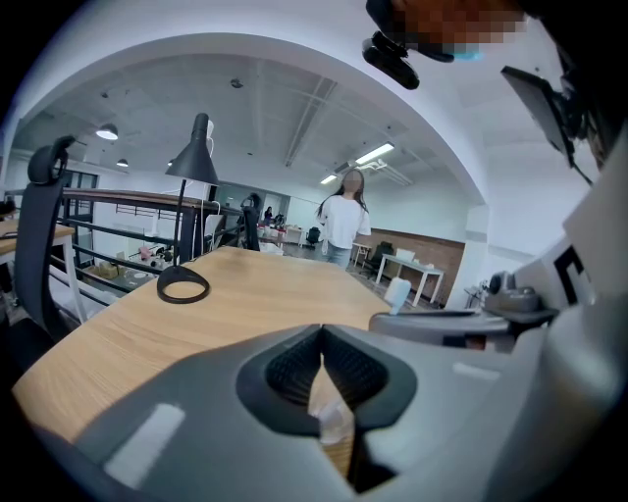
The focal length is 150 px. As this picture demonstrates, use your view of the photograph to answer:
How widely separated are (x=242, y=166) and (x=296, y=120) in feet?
8.868

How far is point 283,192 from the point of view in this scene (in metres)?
5.039

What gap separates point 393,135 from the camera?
2.276 m

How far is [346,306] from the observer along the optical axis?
1.547ft

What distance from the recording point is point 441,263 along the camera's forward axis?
256.7 centimetres

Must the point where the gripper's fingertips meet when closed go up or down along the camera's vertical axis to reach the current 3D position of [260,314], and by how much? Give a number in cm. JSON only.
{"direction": "down", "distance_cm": 10.3}

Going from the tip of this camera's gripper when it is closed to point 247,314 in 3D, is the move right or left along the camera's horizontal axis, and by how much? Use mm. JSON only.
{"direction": "left", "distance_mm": 171}

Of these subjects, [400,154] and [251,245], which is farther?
[400,154]

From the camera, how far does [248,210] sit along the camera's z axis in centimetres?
109.7

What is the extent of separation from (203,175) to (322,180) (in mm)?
5181

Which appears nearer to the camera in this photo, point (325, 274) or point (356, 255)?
point (325, 274)

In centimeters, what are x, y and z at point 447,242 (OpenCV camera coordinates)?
(271.4, -16.1, 246.1)

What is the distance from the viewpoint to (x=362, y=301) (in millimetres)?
528

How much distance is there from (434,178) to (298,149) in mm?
3719

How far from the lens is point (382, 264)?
10.710 feet

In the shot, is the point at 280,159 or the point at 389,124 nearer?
the point at 389,124

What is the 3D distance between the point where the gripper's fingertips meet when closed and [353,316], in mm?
353

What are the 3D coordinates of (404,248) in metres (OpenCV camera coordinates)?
(2.246, -0.048, 3.439)

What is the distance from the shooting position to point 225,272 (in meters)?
0.501

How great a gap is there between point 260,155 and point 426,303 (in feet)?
21.420

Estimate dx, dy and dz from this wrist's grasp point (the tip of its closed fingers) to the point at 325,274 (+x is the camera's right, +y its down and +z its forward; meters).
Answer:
(0.039, 0.073, 0.671)

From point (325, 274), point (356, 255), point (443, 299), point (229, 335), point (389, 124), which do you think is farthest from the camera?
point (356, 255)

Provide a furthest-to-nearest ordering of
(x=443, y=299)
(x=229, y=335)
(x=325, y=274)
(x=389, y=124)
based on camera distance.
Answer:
1. (x=443, y=299)
2. (x=389, y=124)
3. (x=325, y=274)
4. (x=229, y=335)

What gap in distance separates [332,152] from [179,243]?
4566 mm

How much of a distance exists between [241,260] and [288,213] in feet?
15.792

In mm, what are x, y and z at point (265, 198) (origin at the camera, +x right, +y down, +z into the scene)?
(-1829, -1864, 4969)

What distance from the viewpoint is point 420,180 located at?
3081mm
